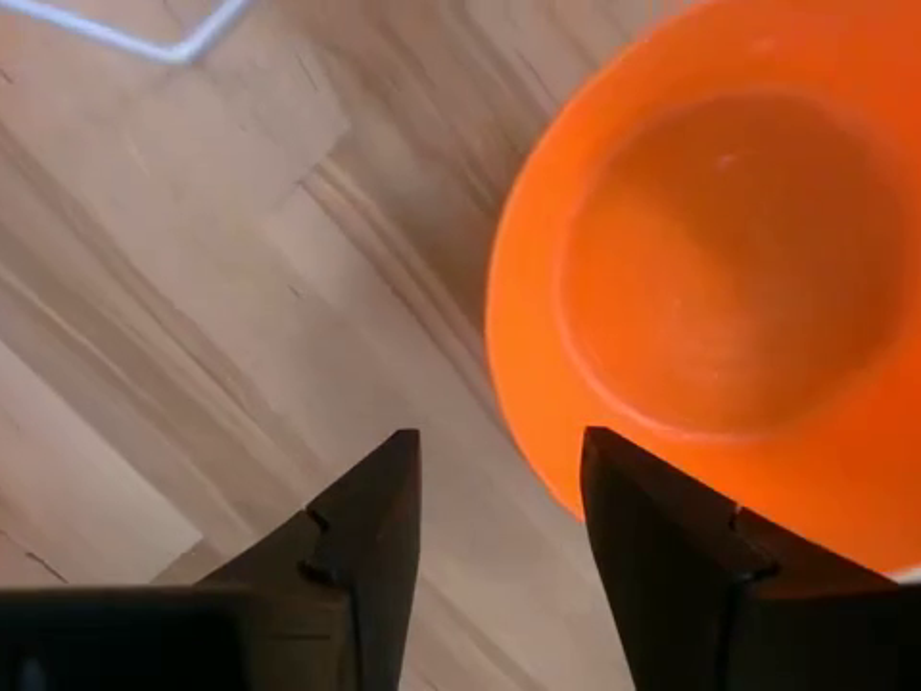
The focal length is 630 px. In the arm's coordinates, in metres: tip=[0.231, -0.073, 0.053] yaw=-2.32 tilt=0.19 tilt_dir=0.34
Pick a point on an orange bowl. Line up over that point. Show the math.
Orange bowl: at (764, 306)
Where the gripper would land: (525, 370)
Error right in the image ~ 0.059 m
Error up in the image ~ 0.015 m
Image right, in the arm's axes = (cos(yaw), sin(yaw)) = (cos(-2.32), sin(-2.32)) = (-0.681, -0.732)
Image up, in the arm's axes = (-sin(yaw), cos(yaw)) = (0.732, -0.681)
Move = error right * image right + error up * image up = 0.059 * (-0.681, -0.732) + 0.015 * (0.732, -0.681) = (-0.029, -0.053) m
Goal = tip + move = (0.231, -0.073) + (-0.029, -0.053) = (0.202, -0.126) m
Distance to move = sqrt((-0.029)**2 + (-0.053)**2) = 0.060 m
Lined up before moving (within 0.02 m)? 0.060 >= 0.02, so no
